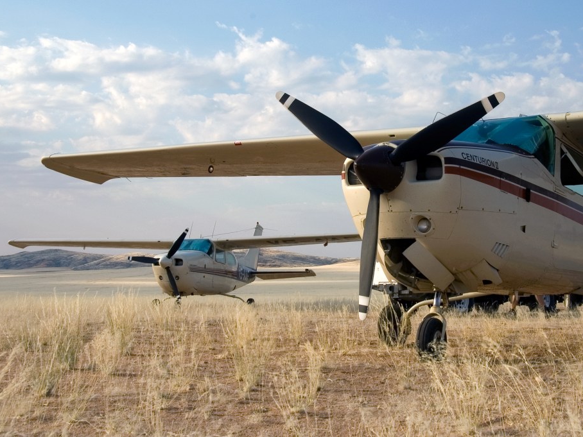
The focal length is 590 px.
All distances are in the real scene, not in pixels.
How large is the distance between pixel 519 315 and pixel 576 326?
7.98ft

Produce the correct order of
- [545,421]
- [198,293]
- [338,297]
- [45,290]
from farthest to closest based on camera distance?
[45,290], [338,297], [198,293], [545,421]

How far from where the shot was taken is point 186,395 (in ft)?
15.9

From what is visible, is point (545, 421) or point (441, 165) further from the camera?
point (441, 165)

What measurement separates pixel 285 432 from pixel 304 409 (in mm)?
493

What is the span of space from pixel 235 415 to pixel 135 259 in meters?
14.9

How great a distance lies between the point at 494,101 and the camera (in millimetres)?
5257

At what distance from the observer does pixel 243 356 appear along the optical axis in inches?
251

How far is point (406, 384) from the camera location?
16.9 ft

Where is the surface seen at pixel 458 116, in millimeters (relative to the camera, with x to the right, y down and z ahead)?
(1491, -914, 5253)

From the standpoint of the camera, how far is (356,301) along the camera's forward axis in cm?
2121

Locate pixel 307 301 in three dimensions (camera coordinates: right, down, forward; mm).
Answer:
(562, 2872, 20147)

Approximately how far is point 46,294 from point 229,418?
28197mm

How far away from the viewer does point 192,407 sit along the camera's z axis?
4434mm

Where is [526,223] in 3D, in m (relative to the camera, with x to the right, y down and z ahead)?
(2.35, 0.05, 5.87)

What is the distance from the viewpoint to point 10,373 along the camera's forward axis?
18.9 feet

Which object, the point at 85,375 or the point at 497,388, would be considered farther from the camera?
the point at 85,375

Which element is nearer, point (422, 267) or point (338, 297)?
point (422, 267)

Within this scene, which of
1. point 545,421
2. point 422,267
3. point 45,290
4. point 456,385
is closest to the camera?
point 545,421

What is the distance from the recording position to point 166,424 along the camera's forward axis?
12.9 feet

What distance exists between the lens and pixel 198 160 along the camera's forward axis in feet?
32.1

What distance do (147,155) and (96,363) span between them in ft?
13.4

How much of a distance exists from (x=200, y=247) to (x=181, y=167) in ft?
30.1
